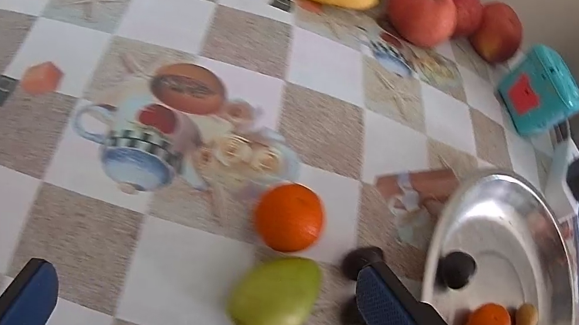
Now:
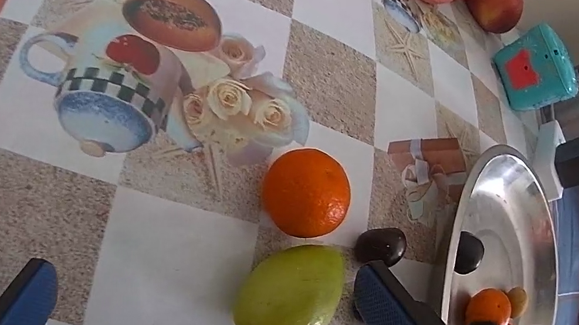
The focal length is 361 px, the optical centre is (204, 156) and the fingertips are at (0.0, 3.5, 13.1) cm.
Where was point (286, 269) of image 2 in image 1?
[265, 272]
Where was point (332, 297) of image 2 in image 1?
[305, 295]
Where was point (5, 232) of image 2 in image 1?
[62, 246]
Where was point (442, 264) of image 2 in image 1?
[422, 278]
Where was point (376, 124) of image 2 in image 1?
[364, 162]
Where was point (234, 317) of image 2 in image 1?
[231, 314]
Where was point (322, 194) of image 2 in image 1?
[295, 216]
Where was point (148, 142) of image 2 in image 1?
[169, 183]
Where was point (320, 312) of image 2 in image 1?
[294, 307]
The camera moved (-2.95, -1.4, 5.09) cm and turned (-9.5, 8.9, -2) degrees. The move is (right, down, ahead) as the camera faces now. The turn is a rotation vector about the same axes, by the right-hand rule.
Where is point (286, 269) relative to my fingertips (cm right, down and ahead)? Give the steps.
In image 1: (265, 272)
Lens distortion: small
Corrected for the turn = (265, 272) rotated by (9.5, -8.9, 2) degrees = (204, 209)
Parallax in x = 204 − 286 = -82 px
Pixels from centre = 204 − 204 = 0 px
Depth = (focal length × move right − pixels from centre × move ahead) / parallax = (361 × (-2.95) − 0 × 5.09) / (-82) = (-1064.95 − 0) / (-82) = -1064.95 / (-82) = 13.0 cm
Right of the camera ≈ 3.1 cm
Down from the camera ≈ 4.3 cm
Offset = (right, down, depth) − fingertips = (3.1, 4.3, 13.0) − (0.0, 3.5, 13.1) = (3.1, 0.8, -0.1) cm
Is that point where the fingertips would close? maybe
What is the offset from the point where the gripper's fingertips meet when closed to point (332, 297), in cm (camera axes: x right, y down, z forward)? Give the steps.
In image 1: (305, 295)
Lens distortion: significant, but it mostly cancels in the depth
Corrected for the turn = (305, 295) rotated by (9.5, -8.9, 2) degrees = (240, 229)
Parallax in x = 240 − 332 = -92 px
Pixels from centre = 240 − 204 = 36 px
Depth = (focal length × move right − pixels from centre × move ahead) / parallax = (361 × (-2.95) − 36 × 5.09) / (-92) = (-1064.95 − 183.24) / (-92) = -1248.19 / (-92) = 13.6 cm
Right of the camera ≈ 5.3 cm
Down from the camera ≈ 5.9 cm
Offset = (right, down, depth) − fingertips = (5.3, 5.9, 13.6) − (0.0, 3.5, 13.1) = (5.3, 2.4, 0.5) cm
Is that point where the fingertips would close? no
